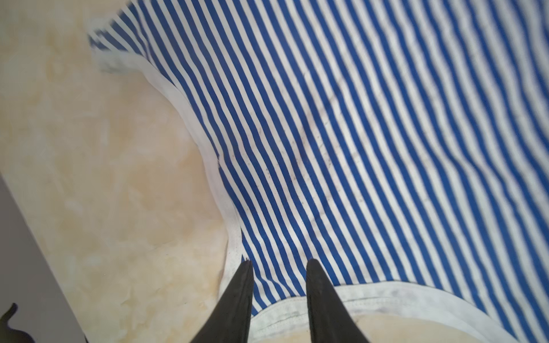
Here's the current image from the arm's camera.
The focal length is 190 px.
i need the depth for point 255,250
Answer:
roughly 16.1 cm
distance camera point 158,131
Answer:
roughly 16.5 cm
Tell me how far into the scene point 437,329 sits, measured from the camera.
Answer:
roughly 14.0 cm
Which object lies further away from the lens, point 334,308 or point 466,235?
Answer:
point 466,235
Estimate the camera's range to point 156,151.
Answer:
roughly 16.8 cm
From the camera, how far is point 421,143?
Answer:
roughly 12.7 cm
